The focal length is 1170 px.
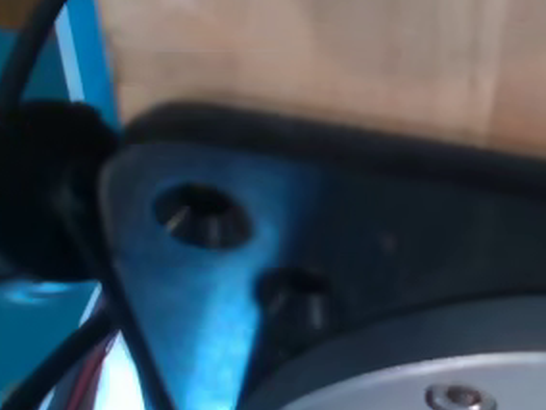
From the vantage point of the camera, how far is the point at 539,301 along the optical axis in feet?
0.420

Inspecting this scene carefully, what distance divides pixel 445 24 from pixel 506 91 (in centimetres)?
1.1

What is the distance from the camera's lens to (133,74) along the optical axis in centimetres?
13.9

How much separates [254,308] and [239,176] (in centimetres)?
2.6

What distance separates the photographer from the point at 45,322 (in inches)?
45.98

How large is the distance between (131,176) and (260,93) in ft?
0.066

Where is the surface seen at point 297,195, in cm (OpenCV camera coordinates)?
(0.3, -0.1, 13.9)

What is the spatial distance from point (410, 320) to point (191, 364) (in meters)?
0.047

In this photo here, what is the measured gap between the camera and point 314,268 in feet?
0.485

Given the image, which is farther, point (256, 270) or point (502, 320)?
point (256, 270)

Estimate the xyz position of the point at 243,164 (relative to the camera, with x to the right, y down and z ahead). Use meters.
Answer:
(-0.003, -0.005, 0.137)

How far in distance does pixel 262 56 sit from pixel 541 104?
0.102 ft

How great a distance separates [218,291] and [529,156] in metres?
0.047

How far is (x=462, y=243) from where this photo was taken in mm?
137

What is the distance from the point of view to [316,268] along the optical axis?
5.81 inches

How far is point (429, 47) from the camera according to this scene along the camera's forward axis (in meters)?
0.124

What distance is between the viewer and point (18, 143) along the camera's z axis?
155mm

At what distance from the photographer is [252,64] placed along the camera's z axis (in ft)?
0.434

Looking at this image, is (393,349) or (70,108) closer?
(393,349)

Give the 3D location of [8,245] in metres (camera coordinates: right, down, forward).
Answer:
(-0.033, 0.005, 0.153)
